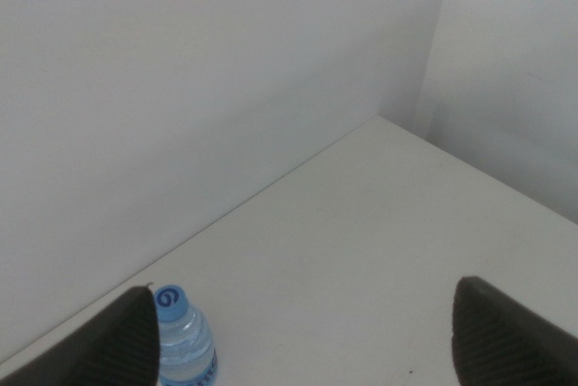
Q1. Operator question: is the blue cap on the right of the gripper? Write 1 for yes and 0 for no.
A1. 0

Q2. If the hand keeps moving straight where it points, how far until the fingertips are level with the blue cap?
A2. 29.3 centimeters.

